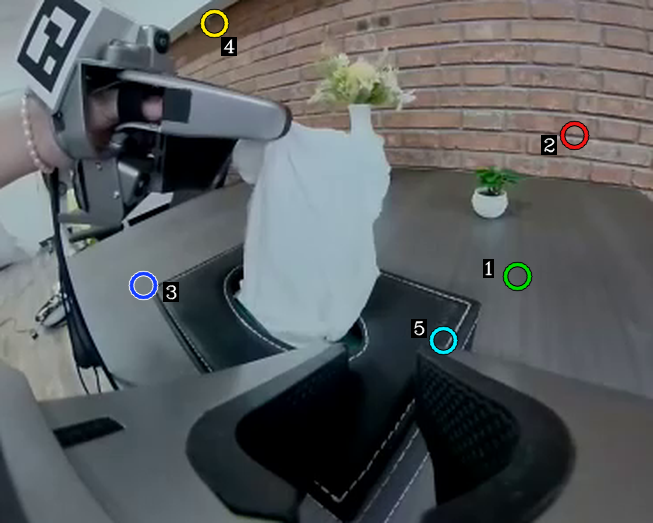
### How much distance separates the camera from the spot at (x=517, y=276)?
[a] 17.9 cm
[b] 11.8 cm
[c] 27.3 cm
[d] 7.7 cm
c

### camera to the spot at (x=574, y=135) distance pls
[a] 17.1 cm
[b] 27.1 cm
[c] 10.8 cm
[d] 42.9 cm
d

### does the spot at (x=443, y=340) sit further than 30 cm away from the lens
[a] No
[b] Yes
a

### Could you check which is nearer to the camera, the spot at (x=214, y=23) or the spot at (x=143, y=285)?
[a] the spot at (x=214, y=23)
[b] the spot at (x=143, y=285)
b

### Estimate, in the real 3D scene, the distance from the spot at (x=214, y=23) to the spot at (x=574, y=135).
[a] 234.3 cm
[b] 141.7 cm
b

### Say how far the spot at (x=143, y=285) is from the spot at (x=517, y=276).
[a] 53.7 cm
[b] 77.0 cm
a

